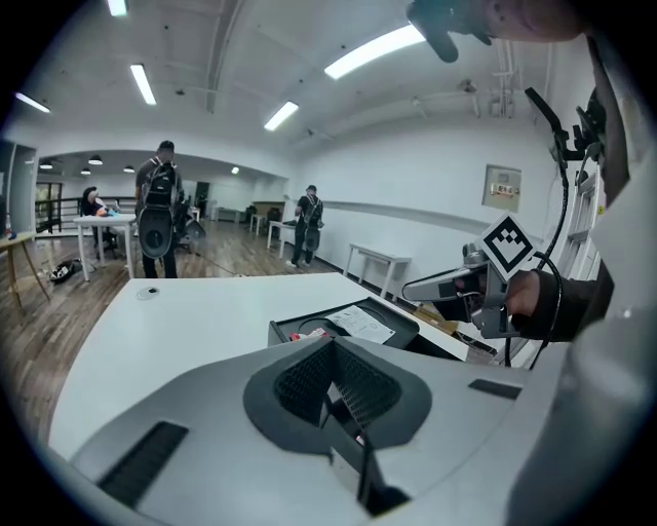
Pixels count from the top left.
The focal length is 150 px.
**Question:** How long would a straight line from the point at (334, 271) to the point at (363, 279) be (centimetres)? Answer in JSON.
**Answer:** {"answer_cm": 66}

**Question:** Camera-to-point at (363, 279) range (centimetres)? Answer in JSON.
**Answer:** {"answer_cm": 285}

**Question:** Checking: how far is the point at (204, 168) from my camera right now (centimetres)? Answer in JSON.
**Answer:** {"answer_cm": 363}

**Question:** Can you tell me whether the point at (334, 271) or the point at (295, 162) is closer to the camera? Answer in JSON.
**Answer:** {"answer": "point at (334, 271)"}

